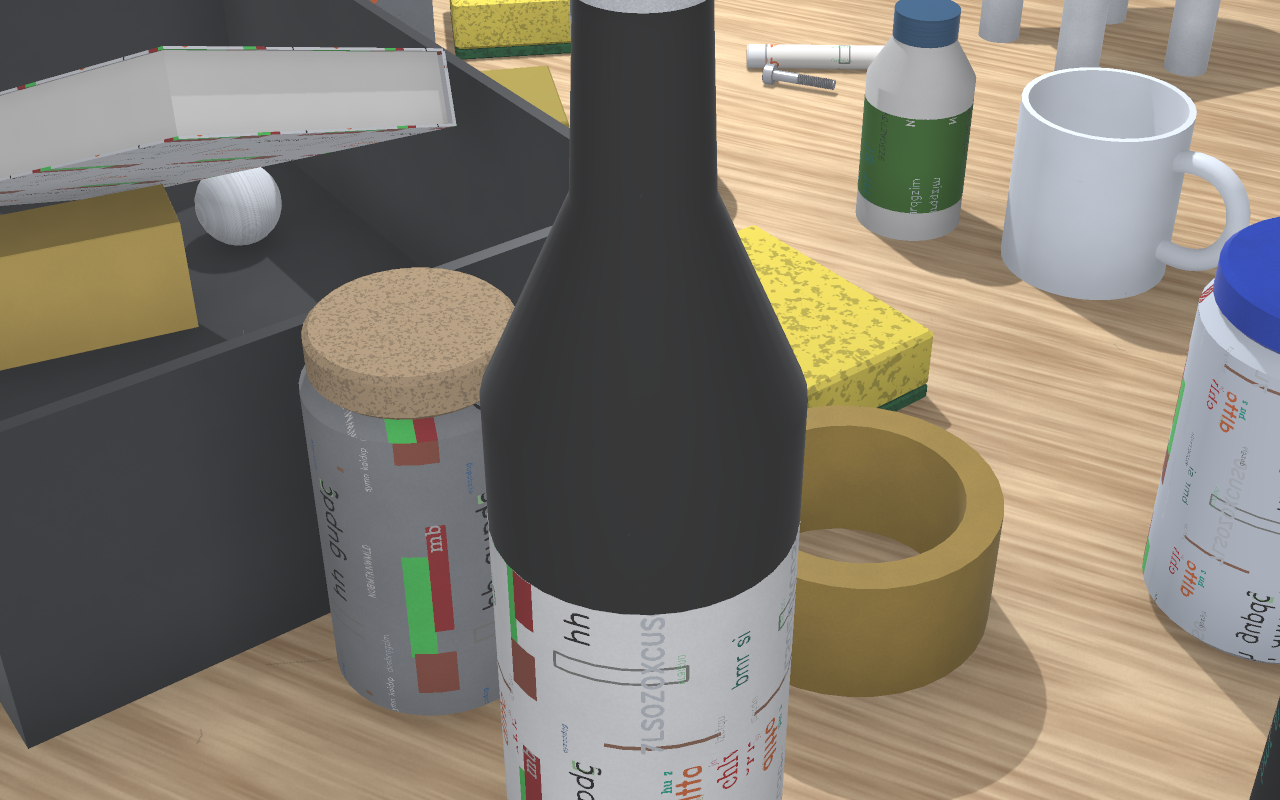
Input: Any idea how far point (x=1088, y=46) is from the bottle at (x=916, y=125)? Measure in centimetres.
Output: ~19.9 centimetres
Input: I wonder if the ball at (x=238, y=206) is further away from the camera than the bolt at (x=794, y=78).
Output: No
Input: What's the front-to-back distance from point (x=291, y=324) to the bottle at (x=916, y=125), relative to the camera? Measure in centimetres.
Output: ~24.6 centimetres
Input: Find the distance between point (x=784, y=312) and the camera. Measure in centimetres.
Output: ~71.1 centimetres
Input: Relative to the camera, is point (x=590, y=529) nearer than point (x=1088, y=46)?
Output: Yes
